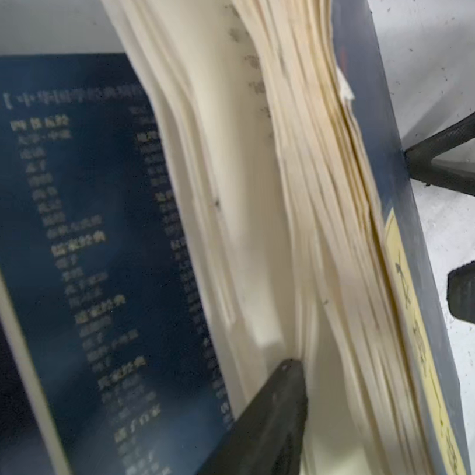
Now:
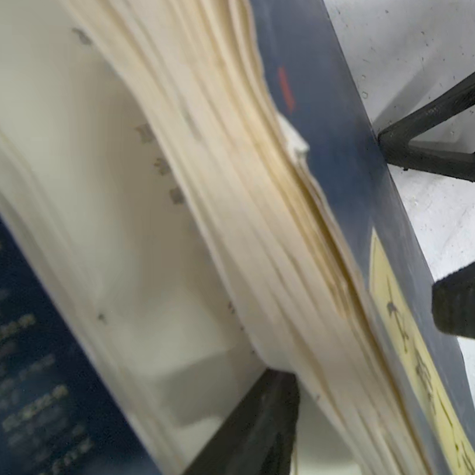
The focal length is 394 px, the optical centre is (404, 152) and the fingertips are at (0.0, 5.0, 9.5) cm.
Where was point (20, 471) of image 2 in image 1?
[108, 423]
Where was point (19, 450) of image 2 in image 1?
[108, 406]
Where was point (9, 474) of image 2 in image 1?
[99, 422]
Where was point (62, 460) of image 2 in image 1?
[138, 420]
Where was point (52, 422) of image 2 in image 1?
[133, 386]
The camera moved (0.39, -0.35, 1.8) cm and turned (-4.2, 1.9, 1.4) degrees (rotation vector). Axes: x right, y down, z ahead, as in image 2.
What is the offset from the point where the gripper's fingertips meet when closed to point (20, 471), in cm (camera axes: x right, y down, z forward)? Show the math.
Same point in image 1: (108, 423)
Lens distortion: small
With the camera's turn undone = (108, 423) rotated by (4.2, -1.9, -1.4) degrees = (108, 395)
Disparity in x = 108 - 20 = 88 px
Pixels from centre = 108 - 404 = -296 px
Depth = (focal length * move right - pixels from centre * move ahead) / disparity = (394 * 0.39 - (-296) * 1.8) / 88 = (153.66 - (-532.8)) / 88 = 686.46 / 88 = 7.8 cm
Right of the camera ~ -7.6 cm
Down from the camera ~ 5.9 cm
Offset = (right, down, depth) - fingertips = (-7.6, 5.9, 7.8) - (0.0, 5.0, 9.5) = (-7.6, 0.9, -1.7) cm
Between the fingers? no
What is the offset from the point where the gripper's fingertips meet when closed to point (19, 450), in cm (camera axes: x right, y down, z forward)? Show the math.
Same point in image 1: (108, 406)
Lens distortion: small
With the camera's turn undone = (108, 406) rotated by (4.2, -1.9, -1.4) degrees = (107, 380)
Disparity in x = 107 - 19 = 88 px
Pixels from centre = 107 - 404 = -297 px
Depth = (focal length * move right - pixels from centre * move ahead) / disparity = (394 * 0.39 - (-297) * 1.8) / 88 = (153.66 - (-534.6)) / 88 = 688.26 / 88 = 7.8 cm
Right of the camera ~ -7.7 cm
Down from the camera ~ 5.5 cm
Offset = (right, down, depth) - fingertips = (-7.7, 5.5, 7.8) - (0.0, 5.0, 9.5) = (-7.7, 0.5, -1.7) cm
Between the fingers? no
